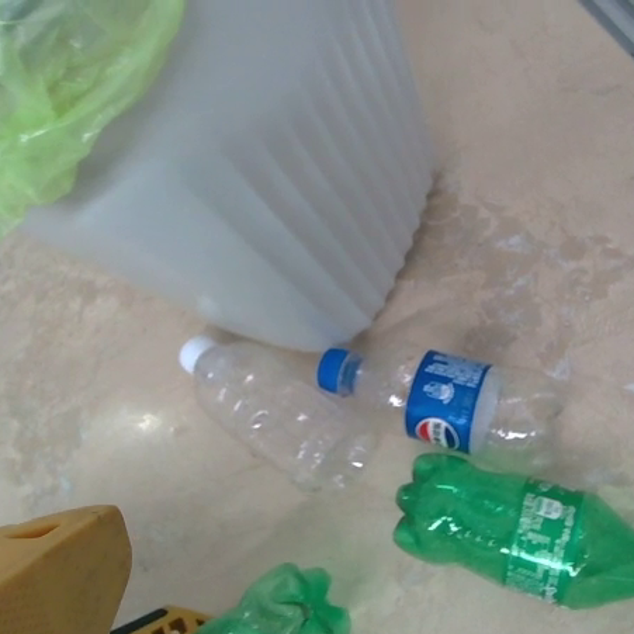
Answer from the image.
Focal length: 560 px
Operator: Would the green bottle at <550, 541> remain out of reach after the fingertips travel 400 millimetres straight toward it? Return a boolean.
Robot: False
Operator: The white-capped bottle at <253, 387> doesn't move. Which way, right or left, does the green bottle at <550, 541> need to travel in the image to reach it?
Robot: Left
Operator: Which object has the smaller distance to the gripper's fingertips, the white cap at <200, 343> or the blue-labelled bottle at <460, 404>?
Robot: The blue-labelled bottle
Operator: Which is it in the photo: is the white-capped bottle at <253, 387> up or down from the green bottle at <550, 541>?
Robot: Up
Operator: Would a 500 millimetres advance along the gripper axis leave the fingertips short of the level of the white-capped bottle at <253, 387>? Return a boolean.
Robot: False
